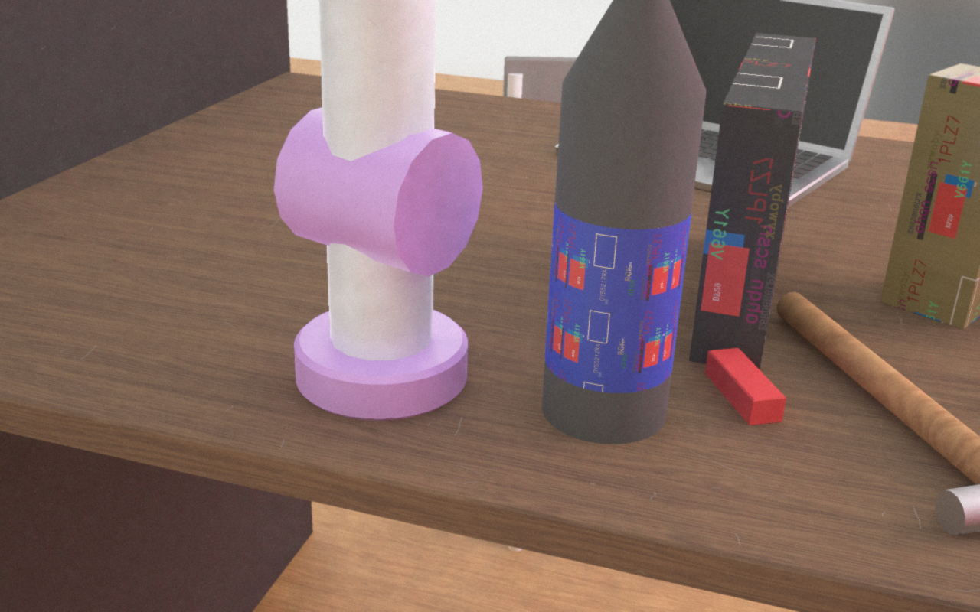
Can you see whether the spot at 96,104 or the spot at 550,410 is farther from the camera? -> the spot at 96,104
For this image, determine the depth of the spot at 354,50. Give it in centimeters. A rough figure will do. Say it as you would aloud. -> sixty-four centimetres
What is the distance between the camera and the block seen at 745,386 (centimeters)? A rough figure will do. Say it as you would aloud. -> seventy-four centimetres
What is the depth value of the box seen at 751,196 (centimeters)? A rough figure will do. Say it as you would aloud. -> seventy-five centimetres
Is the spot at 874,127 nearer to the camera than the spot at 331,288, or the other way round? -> the spot at 331,288
